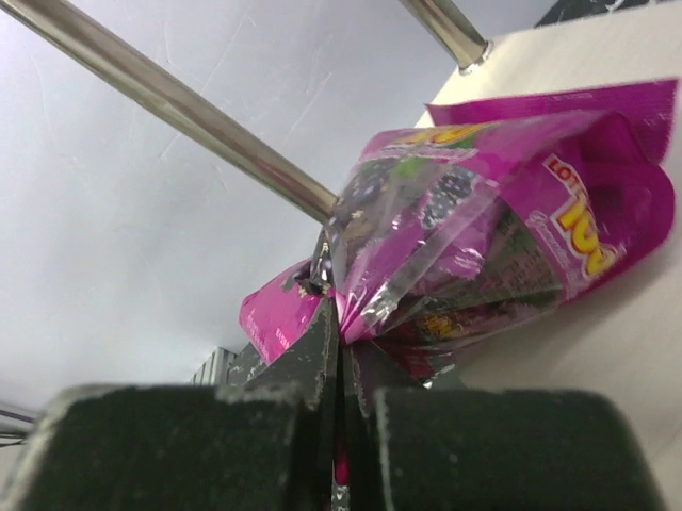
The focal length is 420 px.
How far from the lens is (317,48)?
0.435m

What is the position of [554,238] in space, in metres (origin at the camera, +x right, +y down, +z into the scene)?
(0.056, -0.006, 0.110)

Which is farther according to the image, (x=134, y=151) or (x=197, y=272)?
(x=197, y=272)

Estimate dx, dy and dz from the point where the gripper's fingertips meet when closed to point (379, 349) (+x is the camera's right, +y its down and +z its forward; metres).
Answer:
(0.010, 0.002, -0.051)

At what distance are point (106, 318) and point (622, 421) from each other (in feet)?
2.222

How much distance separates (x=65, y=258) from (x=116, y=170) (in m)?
0.150

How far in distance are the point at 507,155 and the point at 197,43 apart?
1.351 feet

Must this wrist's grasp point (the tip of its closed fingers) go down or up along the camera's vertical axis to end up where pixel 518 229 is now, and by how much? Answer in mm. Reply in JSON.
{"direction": "up", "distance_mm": 27}

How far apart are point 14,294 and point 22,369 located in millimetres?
149

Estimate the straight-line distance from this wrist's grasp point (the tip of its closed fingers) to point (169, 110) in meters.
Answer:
0.190

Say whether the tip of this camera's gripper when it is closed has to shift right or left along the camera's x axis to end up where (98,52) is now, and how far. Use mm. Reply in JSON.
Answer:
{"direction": "left", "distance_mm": 139}

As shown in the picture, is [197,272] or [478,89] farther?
[197,272]

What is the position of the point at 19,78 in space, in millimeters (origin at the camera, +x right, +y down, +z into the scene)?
(-328, -184, 416)

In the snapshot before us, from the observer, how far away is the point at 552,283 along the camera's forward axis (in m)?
0.114

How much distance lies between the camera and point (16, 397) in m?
0.656

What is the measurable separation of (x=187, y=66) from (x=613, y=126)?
16.61 inches

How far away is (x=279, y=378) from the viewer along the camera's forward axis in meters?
0.081

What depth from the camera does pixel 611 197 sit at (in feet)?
0.445

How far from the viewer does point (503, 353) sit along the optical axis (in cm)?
17.1

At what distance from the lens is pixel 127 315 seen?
59.9 cm

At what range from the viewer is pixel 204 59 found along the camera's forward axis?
1.405 feet

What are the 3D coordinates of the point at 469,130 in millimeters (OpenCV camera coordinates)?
(40, -42, 134)

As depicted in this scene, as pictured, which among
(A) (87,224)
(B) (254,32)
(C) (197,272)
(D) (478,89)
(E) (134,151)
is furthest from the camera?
(C) (197,272)

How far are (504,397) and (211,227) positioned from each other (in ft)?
1.768

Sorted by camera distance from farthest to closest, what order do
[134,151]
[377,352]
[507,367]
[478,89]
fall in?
[134,151]
[478,89]
[507,367]
[377,352]

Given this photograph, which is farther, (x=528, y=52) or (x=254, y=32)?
(x=254, y=32)

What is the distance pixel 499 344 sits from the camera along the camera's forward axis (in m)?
0.175
